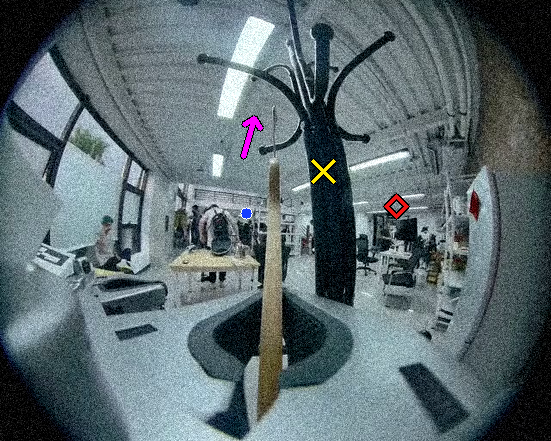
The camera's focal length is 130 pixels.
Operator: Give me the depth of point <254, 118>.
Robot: about 1.74 metres
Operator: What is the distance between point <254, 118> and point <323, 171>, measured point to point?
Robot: about 2.28 metres
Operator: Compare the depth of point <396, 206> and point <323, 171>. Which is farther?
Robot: point <396, 206>
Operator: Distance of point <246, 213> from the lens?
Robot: about 4.52 metres
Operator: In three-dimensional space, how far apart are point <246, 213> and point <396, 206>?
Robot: about 5.86 metres
